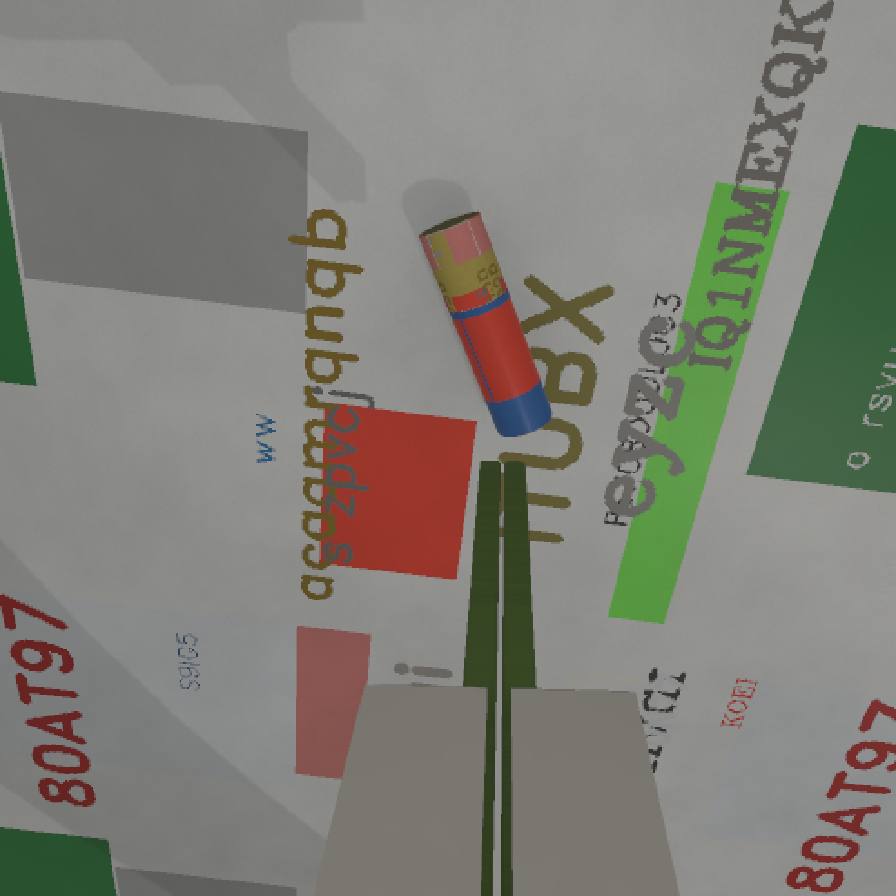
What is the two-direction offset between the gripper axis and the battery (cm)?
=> Correction is 0.5 centimeters to the left and 1.1 centimeters up.
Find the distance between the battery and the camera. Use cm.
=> I'd say 18.3 centimeters.
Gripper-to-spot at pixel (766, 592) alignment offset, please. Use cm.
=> I'd say 9.6 centimeters to the right and 9.5 centimeters down.
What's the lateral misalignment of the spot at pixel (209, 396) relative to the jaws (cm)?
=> Estimate: 9.7 centimeters to the left.
